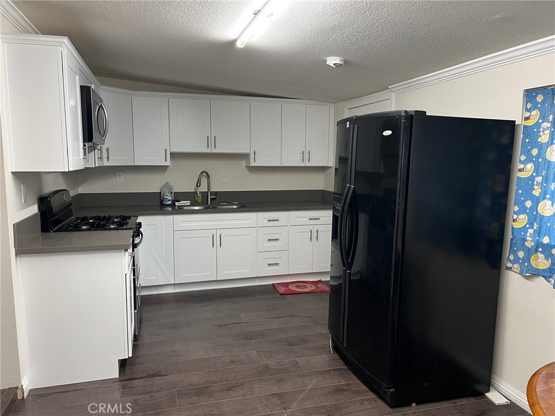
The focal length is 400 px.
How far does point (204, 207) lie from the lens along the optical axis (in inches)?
177

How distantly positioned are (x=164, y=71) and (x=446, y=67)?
8.05 feet

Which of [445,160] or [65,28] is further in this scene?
[65,28]

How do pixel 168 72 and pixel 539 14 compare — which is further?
pixel 168 72

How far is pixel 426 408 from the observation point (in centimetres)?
233

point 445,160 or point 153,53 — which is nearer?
point 445,160

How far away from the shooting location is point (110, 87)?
3.89m

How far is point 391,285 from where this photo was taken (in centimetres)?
225

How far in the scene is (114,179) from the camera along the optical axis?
4.38 metres

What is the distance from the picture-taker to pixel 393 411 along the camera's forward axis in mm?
2285

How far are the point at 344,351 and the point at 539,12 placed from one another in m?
2.20

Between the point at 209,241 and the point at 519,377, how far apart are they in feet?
9.45

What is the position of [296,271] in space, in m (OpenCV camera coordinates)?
(0.22, 0.72, 4.54)

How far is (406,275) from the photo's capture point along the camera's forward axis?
223 centimetres

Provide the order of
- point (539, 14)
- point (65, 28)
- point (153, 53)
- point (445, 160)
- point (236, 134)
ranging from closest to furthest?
point (539, 14) → point (445, 160) → point (65, 28) → point (153, 53) → point (236, 134)

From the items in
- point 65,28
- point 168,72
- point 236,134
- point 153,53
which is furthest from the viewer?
point 236,134

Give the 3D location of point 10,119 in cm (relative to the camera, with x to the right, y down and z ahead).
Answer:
(-149, -49, 223)

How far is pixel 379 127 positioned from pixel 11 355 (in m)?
2.46

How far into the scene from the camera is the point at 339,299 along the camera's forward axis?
2.79m

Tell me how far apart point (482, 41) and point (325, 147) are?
2646 millimetres

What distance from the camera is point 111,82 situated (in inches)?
170

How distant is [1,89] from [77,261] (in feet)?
3.43

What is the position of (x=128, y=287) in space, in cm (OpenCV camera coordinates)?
(-98, 52, 263)
